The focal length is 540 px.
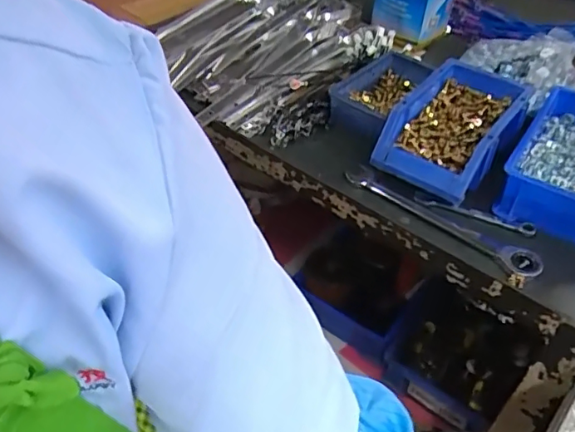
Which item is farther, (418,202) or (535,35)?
(535,35)

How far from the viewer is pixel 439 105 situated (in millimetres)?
655

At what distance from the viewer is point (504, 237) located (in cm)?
56.7

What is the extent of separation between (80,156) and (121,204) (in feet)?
0.066

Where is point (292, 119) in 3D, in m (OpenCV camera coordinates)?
(0.006, -0.126, 0.698)

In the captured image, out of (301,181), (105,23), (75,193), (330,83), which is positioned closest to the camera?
(75,193)

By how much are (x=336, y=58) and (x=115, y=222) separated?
28.20 inches

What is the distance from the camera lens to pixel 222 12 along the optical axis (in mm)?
878

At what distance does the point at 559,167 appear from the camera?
59.7 cm

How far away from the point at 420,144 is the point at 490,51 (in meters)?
0.254

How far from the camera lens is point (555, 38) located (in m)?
0.744

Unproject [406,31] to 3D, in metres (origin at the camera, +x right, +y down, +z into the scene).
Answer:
(0.189, -0.292, 0.850)

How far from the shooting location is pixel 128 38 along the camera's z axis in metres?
0.204

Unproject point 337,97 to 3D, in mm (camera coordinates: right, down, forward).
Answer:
(62, -146, 661)

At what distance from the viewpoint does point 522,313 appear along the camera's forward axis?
1.701ft

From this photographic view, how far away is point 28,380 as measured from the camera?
174mm

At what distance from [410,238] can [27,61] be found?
0.450 meters

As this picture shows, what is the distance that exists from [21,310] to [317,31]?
74.9 centimetres

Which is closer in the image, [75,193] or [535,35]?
[75,193]

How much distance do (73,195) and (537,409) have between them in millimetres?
566

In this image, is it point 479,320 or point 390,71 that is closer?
point 390,71

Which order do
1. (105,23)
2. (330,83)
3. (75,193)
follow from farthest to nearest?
1. (330,83)
2. (105,23)
3. (75,193)

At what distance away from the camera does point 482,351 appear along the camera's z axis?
2.866 feet
